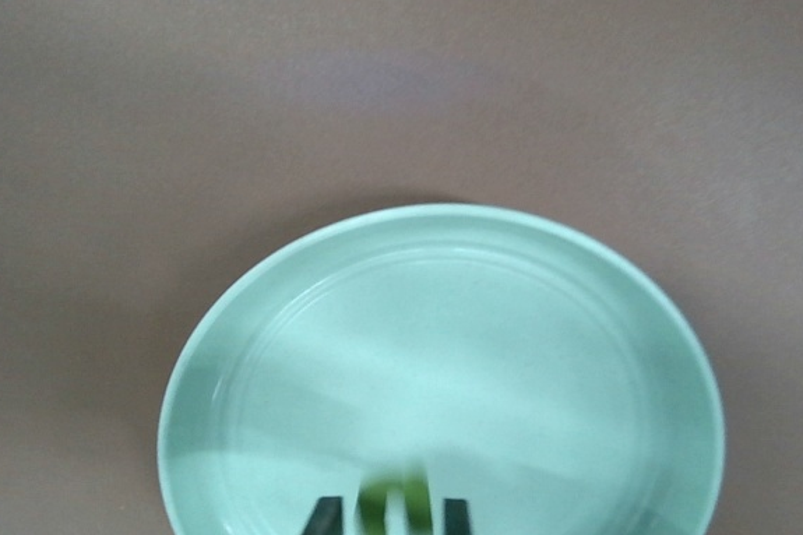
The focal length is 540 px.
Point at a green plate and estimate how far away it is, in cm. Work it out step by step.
Pixel: (478, 344)
Edges: (165, 502), (704, 358)
Span in the image = √((704 - 165)² + (502 - 358)²) = 558 px
True span ≈ 19.2 cm
Depth = focal length × true span / span in the image = 540 × 19.2 / 558 = 18.6 cm
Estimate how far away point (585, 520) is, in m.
0.22
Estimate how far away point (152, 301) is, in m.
0.19
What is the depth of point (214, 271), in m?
0.19
